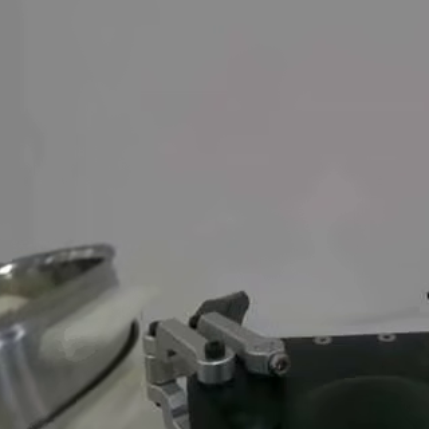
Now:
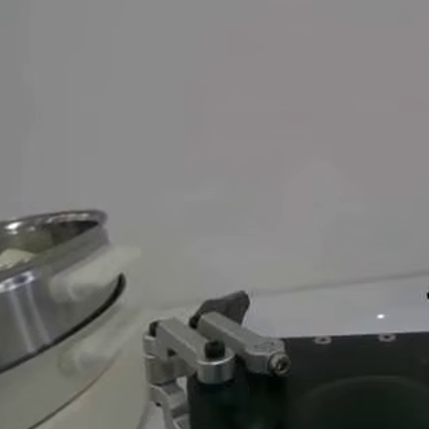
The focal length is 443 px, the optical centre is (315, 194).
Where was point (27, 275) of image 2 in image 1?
[17, 329]
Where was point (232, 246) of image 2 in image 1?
[261, 279]
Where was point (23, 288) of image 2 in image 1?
[12, 347]
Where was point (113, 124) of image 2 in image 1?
[125, 149]
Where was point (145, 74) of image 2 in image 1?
[159, 92]
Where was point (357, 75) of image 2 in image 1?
[394, 80]
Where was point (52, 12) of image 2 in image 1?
[58, 32]
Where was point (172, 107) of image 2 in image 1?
[189, 127]
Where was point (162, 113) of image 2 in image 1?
[179, 134]
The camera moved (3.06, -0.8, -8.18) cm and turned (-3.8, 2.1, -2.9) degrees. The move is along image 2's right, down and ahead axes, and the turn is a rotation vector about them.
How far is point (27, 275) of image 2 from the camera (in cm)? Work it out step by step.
Match in image 1: (17, 329)
Lens distortion: too large to triangulate
Depth ≈ 35.3 cm
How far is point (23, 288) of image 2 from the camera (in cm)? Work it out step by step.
Match in image 1: (12, 347)
Lens distortion: too large to triangulate
Depth ≈ 34.9 cm
